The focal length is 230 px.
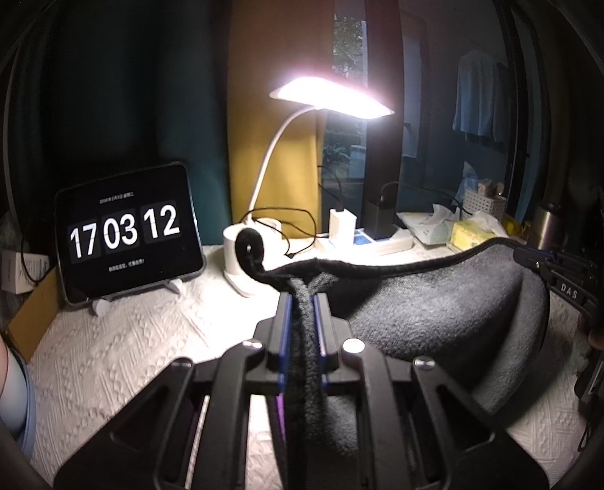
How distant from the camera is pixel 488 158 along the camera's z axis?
4.210 feet

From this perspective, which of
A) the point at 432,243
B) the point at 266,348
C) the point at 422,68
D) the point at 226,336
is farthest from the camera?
the point at 422,68

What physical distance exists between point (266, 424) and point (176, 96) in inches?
16.70

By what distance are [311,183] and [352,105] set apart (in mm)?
174

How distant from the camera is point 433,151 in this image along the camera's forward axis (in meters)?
1.850

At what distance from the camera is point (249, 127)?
304mm

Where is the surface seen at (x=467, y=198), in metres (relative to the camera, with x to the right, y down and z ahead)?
(0.418, -0.114, 0.463)

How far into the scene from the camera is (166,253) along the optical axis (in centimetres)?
30.2

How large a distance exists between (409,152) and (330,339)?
2439mm

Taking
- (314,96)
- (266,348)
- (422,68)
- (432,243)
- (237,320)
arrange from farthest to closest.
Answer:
(422,68), (432,243), (237,320), (314,96), (266,348)

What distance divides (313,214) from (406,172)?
6.849 feet

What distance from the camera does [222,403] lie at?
4.9 cm

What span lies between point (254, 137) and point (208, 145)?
79 mm

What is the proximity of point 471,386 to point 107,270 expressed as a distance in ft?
1.431

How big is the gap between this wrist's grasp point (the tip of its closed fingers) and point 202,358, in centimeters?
15.3

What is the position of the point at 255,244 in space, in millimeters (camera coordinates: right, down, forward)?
(-28, 0, 143)

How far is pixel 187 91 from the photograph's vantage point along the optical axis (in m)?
0.263

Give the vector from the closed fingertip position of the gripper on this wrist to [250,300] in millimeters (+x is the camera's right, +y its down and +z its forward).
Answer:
(-65, 41, 164)

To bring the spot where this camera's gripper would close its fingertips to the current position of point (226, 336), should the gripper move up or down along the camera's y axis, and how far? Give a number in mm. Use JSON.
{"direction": "down", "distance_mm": 70}

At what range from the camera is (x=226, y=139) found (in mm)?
329

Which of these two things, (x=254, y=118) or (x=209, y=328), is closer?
(x=209, y=328)

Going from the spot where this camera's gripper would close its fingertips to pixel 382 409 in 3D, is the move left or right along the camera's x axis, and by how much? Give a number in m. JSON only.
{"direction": "right", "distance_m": 0.022}

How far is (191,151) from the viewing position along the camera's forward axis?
322 mm

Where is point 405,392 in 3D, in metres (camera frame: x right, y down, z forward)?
(0.036, 0.051, 0.061)

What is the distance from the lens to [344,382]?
2.52 inches

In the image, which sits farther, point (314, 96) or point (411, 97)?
point (411, 97)
